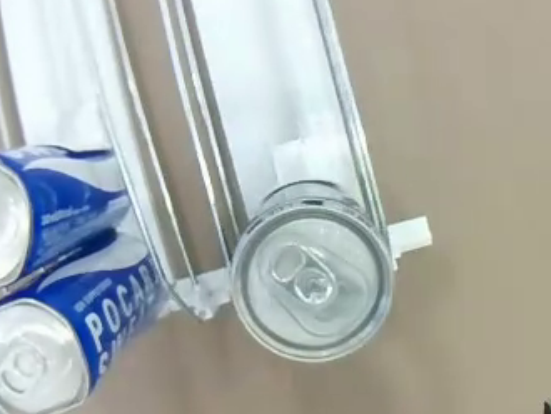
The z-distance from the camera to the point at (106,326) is 239 mm.
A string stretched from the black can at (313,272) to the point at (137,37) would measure 200 mm.
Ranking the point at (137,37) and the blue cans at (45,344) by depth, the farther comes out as the point at (137,37).
